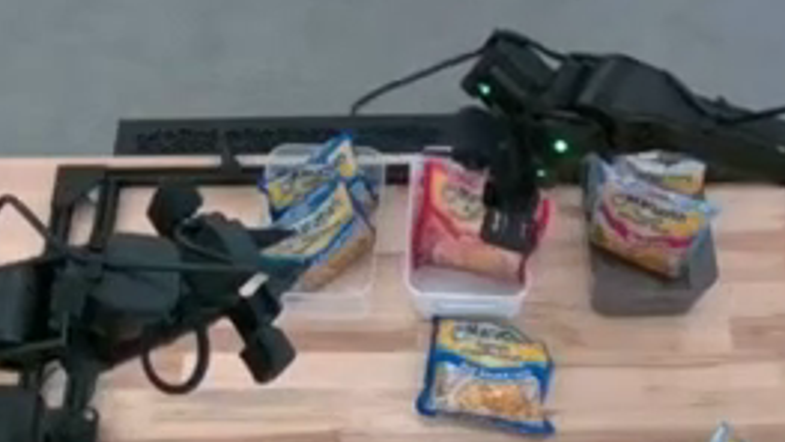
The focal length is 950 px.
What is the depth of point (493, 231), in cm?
92.0
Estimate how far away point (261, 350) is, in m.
0.769
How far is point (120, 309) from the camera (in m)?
0.654
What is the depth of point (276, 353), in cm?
76.7
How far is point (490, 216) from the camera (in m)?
0.927
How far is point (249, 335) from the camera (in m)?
0.771
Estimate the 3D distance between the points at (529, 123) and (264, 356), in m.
0.339
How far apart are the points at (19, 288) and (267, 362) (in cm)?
19.2
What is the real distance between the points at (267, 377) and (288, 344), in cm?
3.6
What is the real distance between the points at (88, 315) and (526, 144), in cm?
42.4
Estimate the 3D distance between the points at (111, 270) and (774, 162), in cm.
49.4
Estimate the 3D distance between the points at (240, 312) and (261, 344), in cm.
4.1
